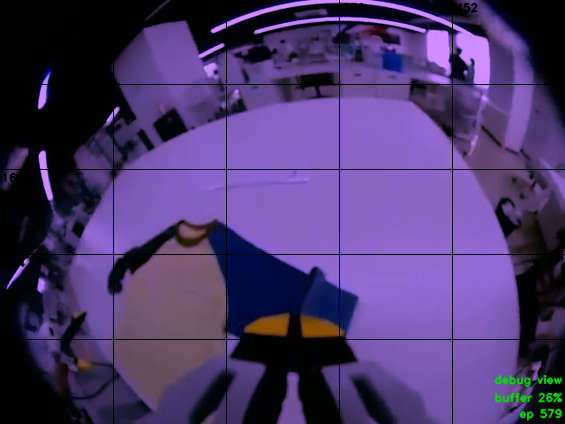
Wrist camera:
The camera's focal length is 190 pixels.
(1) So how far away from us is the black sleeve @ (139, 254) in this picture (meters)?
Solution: approximately 0.362 m
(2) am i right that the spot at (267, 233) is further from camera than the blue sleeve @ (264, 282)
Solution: yes
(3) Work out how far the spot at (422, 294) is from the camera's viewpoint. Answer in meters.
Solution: approximately 0.207 m
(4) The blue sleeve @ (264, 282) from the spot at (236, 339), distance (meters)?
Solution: approximately 0.101 m
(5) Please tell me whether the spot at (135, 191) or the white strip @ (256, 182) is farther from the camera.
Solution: the spot at (135, 191)
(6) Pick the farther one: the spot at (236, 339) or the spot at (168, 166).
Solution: the spot at (168, 166)
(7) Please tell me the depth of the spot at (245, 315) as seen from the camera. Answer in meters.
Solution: approximately 0.251 m
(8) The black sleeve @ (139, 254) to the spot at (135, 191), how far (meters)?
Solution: approximately 0.554 m
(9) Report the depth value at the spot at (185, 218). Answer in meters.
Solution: approximately 0.423 m
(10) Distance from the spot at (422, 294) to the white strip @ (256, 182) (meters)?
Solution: approximately 0.403 m
